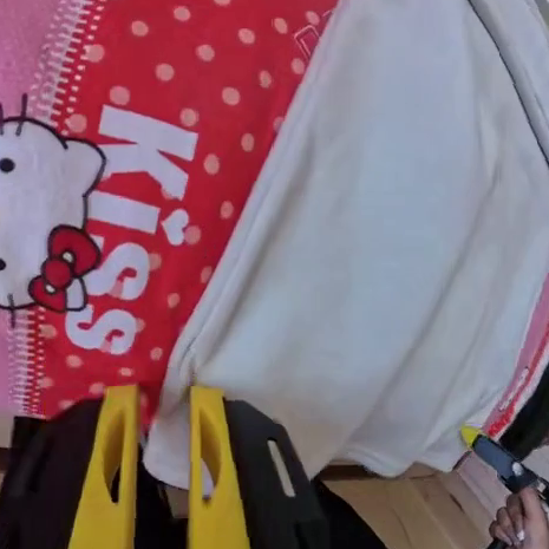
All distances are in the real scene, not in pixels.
| range the spot at pixel (301, 122) to the spot at pixel (216, 100) | 0.034 m |
| camera range to the spot at pixel (291, 288) | 0.157 m |
| distance camera to the spot at pixel (144, 252) | 0.124 m |
| the spot at pixel (301, 122) camera range | 0.139 m |
| the spot at pixel (31, 531) camera range | 0.042 m |
| the spot at pixel (100, 538) observed depth | 0.047 m |
